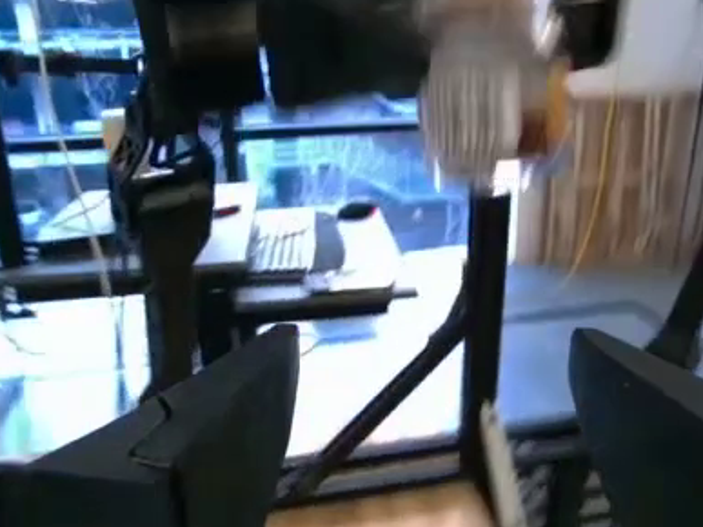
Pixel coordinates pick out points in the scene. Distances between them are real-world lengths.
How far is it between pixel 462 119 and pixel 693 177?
4097 mm

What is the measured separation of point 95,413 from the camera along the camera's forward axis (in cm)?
226.1

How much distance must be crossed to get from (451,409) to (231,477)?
30.99 inches

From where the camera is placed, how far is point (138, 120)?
472mm

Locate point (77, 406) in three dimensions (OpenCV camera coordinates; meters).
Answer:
(-1.048, 0.546, 2.306)

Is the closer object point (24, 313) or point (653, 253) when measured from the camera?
point (24, 313)

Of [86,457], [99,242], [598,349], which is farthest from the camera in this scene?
[99,242]

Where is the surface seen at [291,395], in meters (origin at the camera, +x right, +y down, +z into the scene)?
(-0.010, 0.022, 0.101)

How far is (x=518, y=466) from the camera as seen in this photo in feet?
2.490

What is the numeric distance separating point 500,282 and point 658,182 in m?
3.467

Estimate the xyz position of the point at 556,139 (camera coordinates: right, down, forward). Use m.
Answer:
(0.055, -0.033, 0.153)

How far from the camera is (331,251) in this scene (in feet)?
4.288

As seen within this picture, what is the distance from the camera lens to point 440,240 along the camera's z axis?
3523 mm

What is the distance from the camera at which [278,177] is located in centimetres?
332.3

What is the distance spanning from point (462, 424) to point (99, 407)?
76.42 inches

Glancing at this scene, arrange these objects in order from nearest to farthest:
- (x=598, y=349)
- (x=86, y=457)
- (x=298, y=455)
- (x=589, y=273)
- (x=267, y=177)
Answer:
1. (x=86, y=457)
2. (x=598, y=349)
3. (x=298, y=455)
4. (x=267, y=177)
5. (x=589, y=273)

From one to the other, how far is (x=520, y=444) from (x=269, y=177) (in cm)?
272.5

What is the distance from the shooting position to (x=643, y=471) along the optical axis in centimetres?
8.0

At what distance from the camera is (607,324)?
298.5 cm

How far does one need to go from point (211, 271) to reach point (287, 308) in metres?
0.155

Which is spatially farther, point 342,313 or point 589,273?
point 589,273

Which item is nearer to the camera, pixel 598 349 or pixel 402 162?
pixel 598 349

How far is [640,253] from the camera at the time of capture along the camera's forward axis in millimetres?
3683
